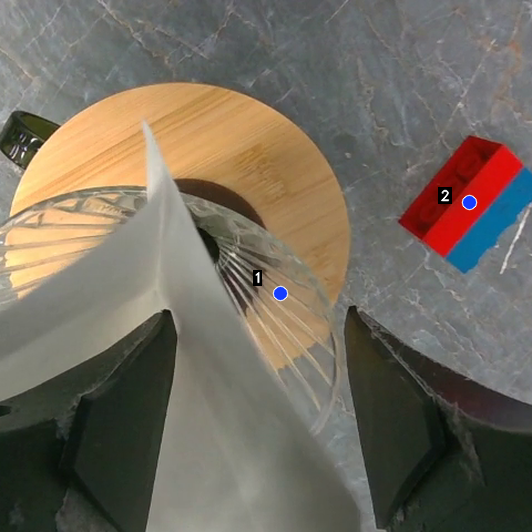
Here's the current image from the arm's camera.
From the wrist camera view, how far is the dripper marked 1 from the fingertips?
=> ~1.0 inches.
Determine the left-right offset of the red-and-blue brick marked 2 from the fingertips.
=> 4.3 inches to the right.
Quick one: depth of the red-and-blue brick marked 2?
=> ~10.0 inches.
